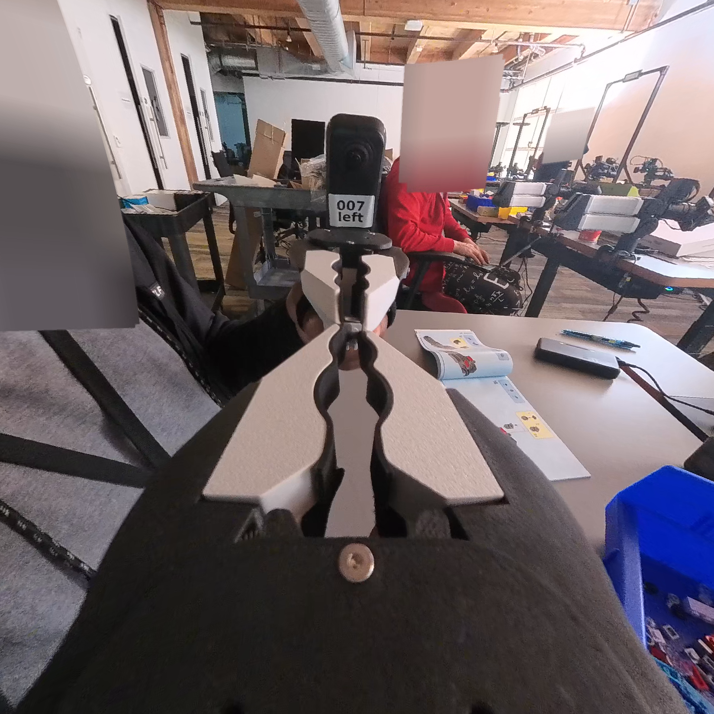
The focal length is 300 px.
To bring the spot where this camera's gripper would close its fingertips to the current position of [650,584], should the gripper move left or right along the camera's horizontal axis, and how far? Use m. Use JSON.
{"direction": "right", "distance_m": 0.267}

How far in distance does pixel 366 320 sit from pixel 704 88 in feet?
19.67

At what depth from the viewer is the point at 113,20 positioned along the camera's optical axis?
3.75 m

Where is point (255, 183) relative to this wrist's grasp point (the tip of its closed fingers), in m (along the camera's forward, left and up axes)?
(1.700, 0.626, 1.059)

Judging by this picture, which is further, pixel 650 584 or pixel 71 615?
pixel 650 584

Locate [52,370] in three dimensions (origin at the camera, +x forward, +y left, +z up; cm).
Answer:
(21.8, 22.1, -1.0)

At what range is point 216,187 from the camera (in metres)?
1.71

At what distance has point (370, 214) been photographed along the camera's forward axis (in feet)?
0.87

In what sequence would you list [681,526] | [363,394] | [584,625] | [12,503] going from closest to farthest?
[584,625] < [12,503] < [681,526] < [363,394]

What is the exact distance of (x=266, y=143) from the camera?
2.27 m

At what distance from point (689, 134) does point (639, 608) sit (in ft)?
18.84

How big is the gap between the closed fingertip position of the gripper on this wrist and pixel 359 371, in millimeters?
368

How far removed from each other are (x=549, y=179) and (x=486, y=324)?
2822mm

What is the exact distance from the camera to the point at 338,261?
8.42 inches

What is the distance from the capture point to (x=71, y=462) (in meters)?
0.20

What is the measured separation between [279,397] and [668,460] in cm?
53.6

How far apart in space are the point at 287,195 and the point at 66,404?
72.14 inches

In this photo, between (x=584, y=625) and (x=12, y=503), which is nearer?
(x=584, y=625)

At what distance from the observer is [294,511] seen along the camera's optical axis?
70mm

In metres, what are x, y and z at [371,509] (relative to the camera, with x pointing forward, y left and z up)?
(0.322, -0.016, -0.164)

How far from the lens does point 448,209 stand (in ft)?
5.08

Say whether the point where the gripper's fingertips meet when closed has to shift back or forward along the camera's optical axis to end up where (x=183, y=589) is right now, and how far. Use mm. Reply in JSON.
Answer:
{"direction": "back", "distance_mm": 106}

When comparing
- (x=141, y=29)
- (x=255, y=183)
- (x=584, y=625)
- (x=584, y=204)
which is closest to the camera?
(x=584, y=625)

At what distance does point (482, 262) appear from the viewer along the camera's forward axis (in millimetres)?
1391

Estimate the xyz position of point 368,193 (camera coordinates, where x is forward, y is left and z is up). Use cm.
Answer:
(25.0, -1.0, 13.7)

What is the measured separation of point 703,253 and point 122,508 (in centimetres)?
191.7

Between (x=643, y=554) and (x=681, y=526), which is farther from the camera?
(x=643, y=554)
